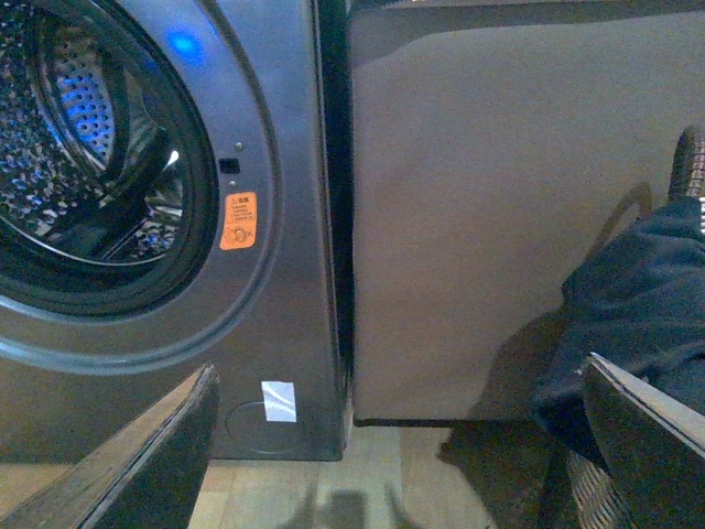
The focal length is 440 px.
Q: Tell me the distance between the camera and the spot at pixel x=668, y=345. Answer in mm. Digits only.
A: 235
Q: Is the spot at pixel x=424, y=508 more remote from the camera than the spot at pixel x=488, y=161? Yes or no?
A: Yes.
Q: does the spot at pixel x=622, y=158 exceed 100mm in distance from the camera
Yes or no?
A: Yes.
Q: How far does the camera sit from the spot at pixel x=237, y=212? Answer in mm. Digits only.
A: 390
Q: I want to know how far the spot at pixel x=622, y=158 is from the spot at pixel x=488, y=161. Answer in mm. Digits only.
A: 91
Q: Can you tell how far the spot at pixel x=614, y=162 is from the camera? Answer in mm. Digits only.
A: 304
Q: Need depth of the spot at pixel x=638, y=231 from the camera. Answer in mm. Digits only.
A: 310
